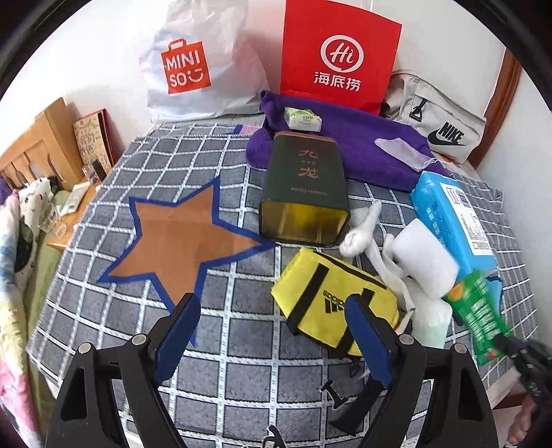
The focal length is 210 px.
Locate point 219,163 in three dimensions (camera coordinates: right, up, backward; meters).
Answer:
(-0.075, 0.107, -0.280)

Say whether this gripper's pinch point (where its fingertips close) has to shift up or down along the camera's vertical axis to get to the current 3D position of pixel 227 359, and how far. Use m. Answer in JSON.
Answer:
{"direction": "down", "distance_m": 0.064}

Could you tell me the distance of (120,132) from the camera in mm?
507

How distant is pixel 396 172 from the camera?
254 millimetres

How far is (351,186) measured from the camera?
27.3 cm

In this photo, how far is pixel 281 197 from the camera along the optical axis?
171 millimetres

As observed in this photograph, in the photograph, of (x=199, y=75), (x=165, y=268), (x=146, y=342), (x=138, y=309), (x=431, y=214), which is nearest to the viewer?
(x=146, y=342)

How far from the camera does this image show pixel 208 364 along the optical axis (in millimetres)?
149

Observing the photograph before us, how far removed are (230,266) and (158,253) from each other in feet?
0.263

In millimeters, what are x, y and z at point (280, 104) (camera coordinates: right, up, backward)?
(16, 265, -356)

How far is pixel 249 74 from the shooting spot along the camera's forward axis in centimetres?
29.2

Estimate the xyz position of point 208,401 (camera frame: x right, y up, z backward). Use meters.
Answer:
(-0.053, -0.133, -0.131)

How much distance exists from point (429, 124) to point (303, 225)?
444 millimetres

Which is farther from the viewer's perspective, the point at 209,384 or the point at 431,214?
the point at 431,214

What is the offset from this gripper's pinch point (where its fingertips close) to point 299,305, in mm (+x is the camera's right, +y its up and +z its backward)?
(22, -17, -31)

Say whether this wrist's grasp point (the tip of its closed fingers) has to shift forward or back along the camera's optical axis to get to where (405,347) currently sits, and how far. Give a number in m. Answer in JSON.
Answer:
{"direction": "back", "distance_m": 0.067}

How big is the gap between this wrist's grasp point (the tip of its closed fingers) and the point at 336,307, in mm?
68

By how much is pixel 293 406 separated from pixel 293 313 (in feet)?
0.270

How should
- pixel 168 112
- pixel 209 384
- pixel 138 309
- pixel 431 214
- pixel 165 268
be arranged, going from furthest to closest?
pixel 168 112
pixel 431 214
pixel 165 268
pixel 138 309
pixel 209 384

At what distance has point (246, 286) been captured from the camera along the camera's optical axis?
0.189m

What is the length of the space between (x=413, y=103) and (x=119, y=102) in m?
0.798

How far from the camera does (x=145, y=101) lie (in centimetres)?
43.5

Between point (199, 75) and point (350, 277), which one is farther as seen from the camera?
point (199, 75)

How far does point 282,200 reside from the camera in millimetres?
170

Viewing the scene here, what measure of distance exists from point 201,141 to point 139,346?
1.077 feet

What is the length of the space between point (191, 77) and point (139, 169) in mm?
175
